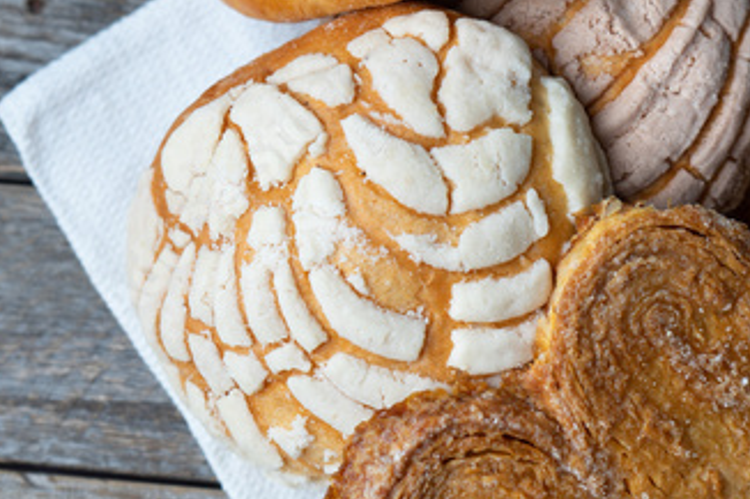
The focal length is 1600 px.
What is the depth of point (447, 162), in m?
0.38
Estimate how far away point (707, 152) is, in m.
0.41
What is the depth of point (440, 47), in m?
0.39
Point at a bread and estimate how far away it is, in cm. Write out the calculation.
Position in the image: (355, 226)
Endpoints: (171, 378), (539, 74)
Span in pixels = √((539 − 171)² + (378 − 74)²) = 477 px
Physical span ≈ 11.5 cm
Depth = focal length × physical span / span in pixels = 1600 × 11.5 / 477 = 38.6 cm
